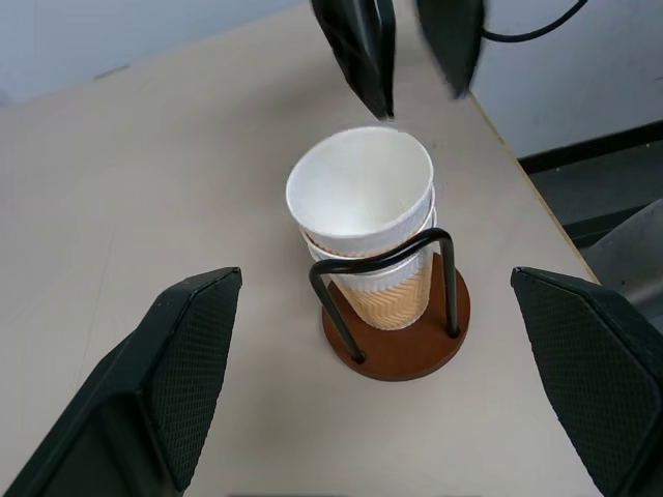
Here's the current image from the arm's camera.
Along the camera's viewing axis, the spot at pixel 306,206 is 0.197 m out.
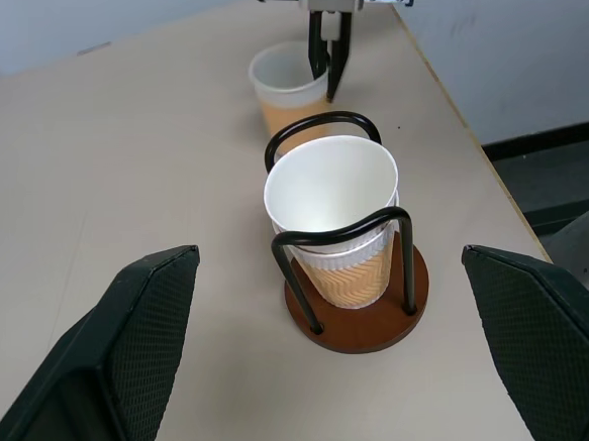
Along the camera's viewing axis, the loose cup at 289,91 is 0.317 m out.
